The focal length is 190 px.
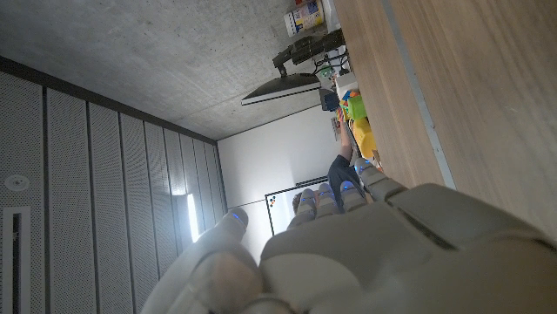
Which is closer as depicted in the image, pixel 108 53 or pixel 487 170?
pixel 487 170

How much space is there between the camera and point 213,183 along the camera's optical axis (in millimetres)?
2309

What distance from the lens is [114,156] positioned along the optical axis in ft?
4.402

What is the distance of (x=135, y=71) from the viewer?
4.073ft

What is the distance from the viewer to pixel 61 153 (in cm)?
108.1

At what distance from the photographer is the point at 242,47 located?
124.4 cm

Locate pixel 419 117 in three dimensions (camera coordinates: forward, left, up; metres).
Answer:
(0.243, -0.177, 0.057)

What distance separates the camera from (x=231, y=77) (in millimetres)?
1489

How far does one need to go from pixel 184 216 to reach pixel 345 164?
56.92 inches

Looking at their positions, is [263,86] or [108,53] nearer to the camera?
[263,86]

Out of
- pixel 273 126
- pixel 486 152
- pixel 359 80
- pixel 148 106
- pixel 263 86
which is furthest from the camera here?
pixel 273 126

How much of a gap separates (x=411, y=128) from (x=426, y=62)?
93 millimetres

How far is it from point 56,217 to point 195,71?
108.7 cm

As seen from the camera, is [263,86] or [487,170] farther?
[263,86]

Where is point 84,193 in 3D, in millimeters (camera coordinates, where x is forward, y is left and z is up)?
(1141, 1150, -144)

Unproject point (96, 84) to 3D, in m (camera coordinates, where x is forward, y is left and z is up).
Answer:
(1.260, 1.197, 0.494)

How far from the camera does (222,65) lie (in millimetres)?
1360

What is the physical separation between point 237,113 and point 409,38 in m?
1.954

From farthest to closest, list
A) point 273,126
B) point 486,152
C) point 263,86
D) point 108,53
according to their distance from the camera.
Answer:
point 273,126 → point 108,53 → point 263,86 → point 486,152

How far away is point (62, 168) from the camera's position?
1.070m

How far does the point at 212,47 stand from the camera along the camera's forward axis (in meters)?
1.193

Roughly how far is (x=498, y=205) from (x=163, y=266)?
1.842m

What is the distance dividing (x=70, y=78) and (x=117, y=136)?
377 mm
